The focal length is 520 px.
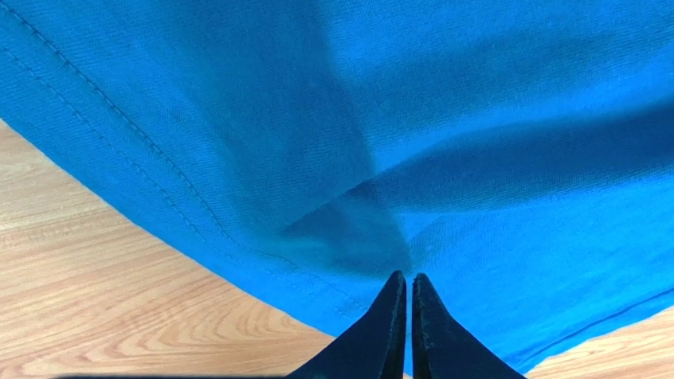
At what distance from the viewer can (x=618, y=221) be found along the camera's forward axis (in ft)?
0.491

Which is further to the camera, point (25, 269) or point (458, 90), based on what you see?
point (25, 269)

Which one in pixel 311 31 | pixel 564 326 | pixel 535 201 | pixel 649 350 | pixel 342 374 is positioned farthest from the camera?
pixel 649 350

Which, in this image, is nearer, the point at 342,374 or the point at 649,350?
the point at 342,374

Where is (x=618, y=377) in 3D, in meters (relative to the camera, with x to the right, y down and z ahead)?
(0.150, 0.100, 0.251)

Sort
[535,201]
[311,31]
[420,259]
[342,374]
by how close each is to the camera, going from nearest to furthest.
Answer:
[342,374] → [311,31] → [535,201] → [420,259]

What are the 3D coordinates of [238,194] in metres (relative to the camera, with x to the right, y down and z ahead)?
(-0.023, 0.001, 0.128)

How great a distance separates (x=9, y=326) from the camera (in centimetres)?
16.6

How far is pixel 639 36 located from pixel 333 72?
0.063 metres

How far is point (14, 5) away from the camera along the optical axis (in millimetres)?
93

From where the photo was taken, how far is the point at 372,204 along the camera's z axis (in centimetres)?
13.4

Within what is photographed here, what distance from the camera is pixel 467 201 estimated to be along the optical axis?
13.0cm

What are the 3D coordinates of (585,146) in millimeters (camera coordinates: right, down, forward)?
(61, -11, 120)

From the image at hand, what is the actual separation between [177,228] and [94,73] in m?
0.045

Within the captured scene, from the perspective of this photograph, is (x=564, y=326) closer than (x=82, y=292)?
No

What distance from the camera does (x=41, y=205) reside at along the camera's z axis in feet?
0.426

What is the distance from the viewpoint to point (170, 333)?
177mm

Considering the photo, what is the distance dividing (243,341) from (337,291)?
0.044 meters

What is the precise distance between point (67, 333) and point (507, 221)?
0.141 meters

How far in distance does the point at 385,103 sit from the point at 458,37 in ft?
0.067

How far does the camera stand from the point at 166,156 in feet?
0.392

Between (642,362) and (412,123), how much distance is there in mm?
213

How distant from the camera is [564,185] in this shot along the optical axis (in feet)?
0.407
